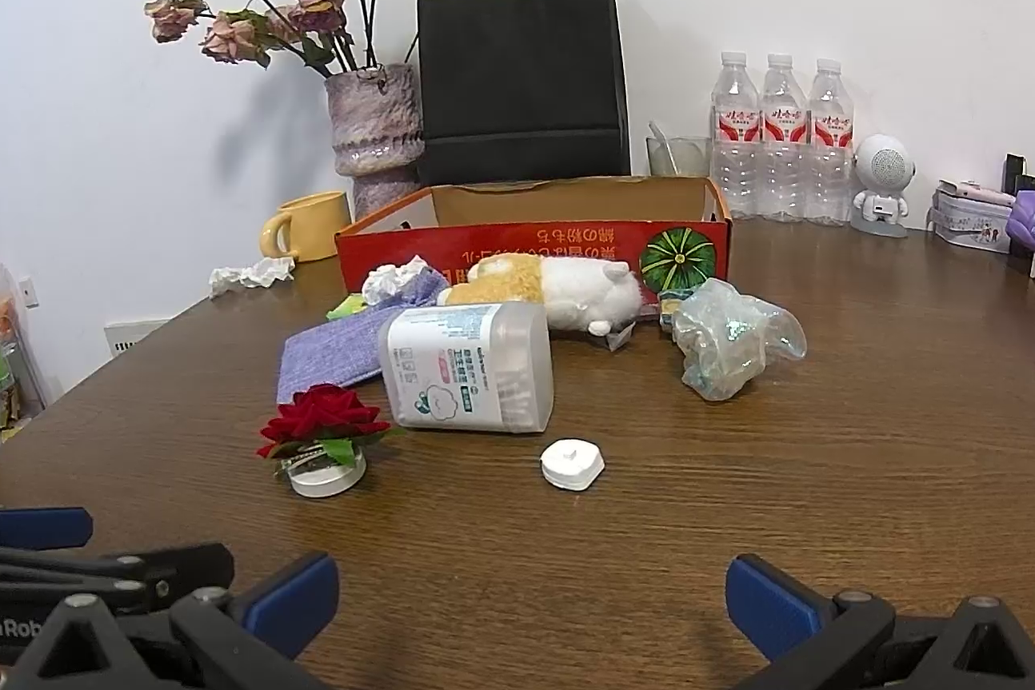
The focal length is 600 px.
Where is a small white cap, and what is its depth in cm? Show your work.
Pixel: (571, 465)
Opposite edges: (540, 465), (605, 465)
Size in the image = 605 - 540 = 65 px
Actual size ≈ 3.1 cm
Distance = focal length * actual size / size in the image = 600 * 3.1 / 65 = 28.6 cm
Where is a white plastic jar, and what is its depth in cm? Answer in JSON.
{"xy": [469, 369], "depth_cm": 29.7}
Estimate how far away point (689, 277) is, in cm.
43.7
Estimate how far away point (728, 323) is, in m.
0.305
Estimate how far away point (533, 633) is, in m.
0.208
